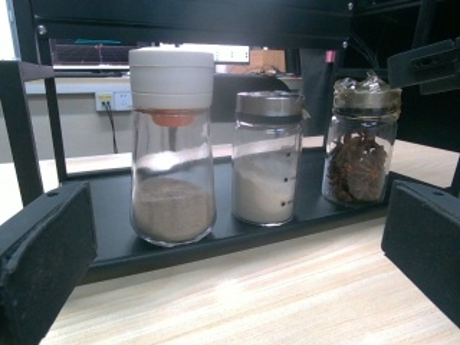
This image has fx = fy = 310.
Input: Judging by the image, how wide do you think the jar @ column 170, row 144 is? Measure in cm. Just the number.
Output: 5.9
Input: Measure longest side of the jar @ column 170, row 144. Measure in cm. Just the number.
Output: 14.3
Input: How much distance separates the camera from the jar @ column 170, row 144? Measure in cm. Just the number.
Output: 22.4
